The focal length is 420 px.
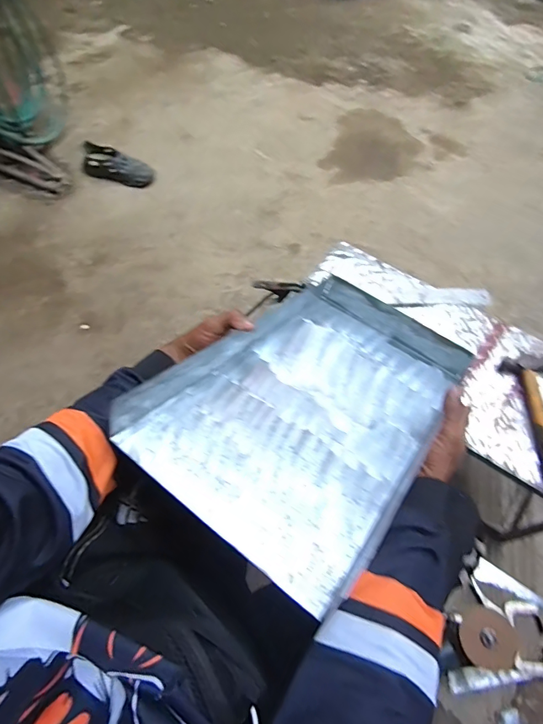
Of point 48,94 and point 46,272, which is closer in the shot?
point 46,272

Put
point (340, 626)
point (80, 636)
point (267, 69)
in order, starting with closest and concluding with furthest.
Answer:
point (80, 636) < point (340, 626) < point (267, 69)

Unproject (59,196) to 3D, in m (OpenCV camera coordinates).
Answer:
(-0.768, -0.598, 1.533)

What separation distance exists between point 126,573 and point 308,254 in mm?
1156

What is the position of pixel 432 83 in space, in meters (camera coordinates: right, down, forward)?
(0.696, -1.204, 1.833)

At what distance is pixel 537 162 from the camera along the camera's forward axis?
159.2cm

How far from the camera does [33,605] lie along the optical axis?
0.356m

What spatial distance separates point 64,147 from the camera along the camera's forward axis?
1.650 metres

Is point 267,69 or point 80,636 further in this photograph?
point 267,69

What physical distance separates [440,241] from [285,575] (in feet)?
4.300

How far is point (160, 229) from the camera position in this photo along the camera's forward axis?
4.761 feet

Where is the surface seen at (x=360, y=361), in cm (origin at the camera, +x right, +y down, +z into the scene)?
(13.4, 0.0, 63.6)

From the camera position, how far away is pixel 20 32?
1.711 metres

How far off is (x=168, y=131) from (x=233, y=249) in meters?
0.699

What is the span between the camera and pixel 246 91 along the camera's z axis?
1891mm

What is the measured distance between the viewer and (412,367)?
657 millimetres

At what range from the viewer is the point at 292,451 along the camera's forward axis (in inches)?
18.43

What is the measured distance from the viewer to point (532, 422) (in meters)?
0.794

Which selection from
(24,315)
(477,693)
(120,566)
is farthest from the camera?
(24,315)

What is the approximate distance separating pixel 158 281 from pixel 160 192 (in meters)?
0.393

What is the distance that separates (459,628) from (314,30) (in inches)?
98.70

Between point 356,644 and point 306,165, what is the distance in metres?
1.573

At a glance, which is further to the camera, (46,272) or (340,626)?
(46,272)
